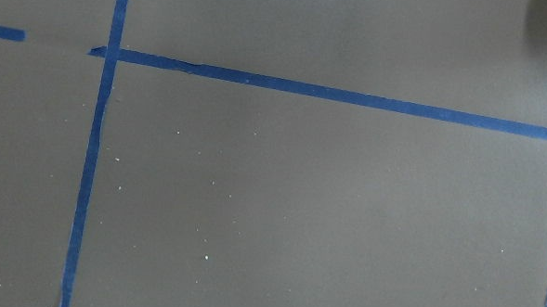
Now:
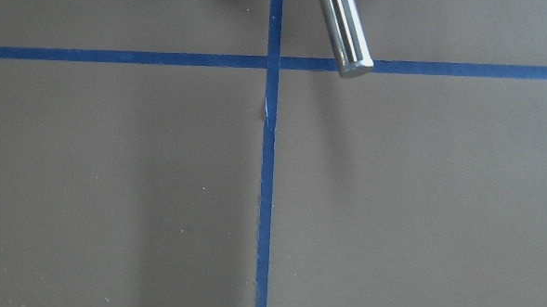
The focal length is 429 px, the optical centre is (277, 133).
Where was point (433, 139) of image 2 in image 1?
out of view
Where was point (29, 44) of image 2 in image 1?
[347, 87]
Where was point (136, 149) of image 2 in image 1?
[442, 205]
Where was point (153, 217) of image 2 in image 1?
[449, 272]
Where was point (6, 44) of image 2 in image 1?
[324, 83]
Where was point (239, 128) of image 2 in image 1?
[543, 197]
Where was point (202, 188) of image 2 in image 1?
[501, 250]
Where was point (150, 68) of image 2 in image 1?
[467, 128]
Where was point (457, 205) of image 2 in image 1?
out of view
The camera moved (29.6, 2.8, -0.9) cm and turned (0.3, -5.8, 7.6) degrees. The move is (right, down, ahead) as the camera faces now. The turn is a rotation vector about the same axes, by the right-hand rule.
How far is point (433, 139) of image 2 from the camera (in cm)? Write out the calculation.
In image 1: out of view, so can't triangulate
Depth ≈ 33.4 cm
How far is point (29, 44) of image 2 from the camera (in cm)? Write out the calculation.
In image 1: (347, 87)
Lens distortion: small
Corrected for the turn = (347, 87) rotated by (-0.3, 5.8, -7.6) degrees = (386, 76)
Shift in x = 386 − 29 = 357 px
Pixels from centre = 386 − 277 = 109 px
Depth = (focal length × move right − pixels from centre × move ahead) ÷ shift = (429 × 29.6 − 109 × (-0.9)) ÷ 357 = (12698.4 − (-98.1)) ÷ 357 = 12796.5 ÷ 357 = 35.8 cm
